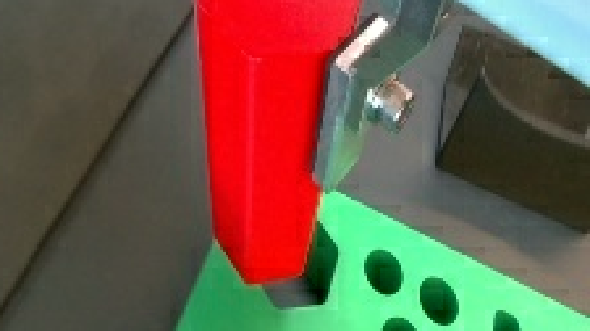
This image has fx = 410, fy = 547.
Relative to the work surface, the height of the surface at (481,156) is 23 mm.
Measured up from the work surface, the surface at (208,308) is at 49 mm.
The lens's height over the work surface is 255 mm.
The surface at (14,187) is 31 mm above the work surface.
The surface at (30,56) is 62 mm above the work surface.
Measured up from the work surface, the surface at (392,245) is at 49 mm.
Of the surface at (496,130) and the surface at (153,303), the surface at (153,303) is lower.
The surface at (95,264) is 0 mm above the work surface.
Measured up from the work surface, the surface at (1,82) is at 64 mm.
